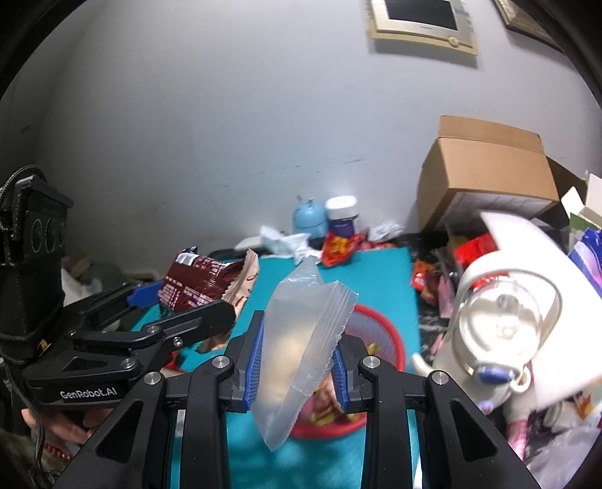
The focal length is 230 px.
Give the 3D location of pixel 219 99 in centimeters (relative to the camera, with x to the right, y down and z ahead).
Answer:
(-19.1, -39.2, 45.6)

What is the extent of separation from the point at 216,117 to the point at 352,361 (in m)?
0.610

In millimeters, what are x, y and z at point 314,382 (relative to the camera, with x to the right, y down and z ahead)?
(7, 50, 83)

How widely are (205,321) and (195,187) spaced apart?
62.2cm

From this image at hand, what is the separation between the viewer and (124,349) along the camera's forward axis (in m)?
0.075

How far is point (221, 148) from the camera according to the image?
1.759 ft

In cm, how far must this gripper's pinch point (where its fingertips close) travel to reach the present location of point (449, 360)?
13.5

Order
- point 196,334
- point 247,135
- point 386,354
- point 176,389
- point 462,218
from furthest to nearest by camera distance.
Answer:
point 247,135 → point 462,218 → point 386,354 → point 196,334 → point 176,389

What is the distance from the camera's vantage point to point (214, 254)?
2.258 ft

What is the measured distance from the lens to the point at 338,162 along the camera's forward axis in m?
0.484

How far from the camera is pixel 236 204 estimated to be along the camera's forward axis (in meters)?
0.621

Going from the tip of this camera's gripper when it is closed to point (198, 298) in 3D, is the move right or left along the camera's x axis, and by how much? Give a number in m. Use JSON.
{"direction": "left", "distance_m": 0.063}

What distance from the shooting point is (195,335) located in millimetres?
105

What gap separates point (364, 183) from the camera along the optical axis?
1.617 feet

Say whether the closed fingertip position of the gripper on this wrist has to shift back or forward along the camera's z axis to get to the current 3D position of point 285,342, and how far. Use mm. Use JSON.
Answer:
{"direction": "back", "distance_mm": 31}

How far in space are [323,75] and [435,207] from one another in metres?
0.351

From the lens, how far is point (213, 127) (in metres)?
0.506

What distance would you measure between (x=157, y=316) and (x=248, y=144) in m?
0.473

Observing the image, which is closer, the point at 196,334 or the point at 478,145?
the point at 196,334

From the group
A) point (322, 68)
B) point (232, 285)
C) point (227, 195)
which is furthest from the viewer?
point (227, 195)

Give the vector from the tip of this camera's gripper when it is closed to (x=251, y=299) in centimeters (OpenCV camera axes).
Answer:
(-8.9, 4.8, 32.2)

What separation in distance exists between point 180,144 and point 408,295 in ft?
2.240

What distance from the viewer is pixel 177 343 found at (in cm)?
9.3

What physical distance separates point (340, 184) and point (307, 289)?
1.483 feet

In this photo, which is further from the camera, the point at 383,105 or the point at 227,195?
the point at 227,195

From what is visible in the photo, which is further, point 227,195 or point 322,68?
point 227,195

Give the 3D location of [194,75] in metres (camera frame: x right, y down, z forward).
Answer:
(-0.266, -0.474, 0.423)
